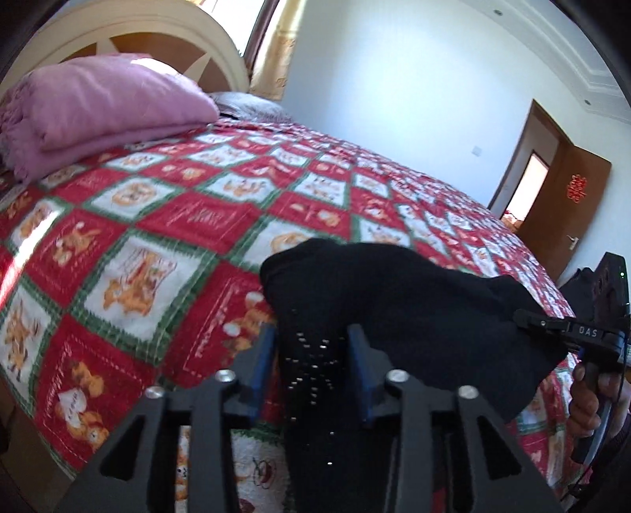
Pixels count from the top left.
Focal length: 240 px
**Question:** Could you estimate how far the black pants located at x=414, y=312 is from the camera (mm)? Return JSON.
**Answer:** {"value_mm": 135}

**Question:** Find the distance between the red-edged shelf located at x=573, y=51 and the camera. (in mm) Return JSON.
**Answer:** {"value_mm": null}

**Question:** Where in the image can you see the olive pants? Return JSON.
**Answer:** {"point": null}

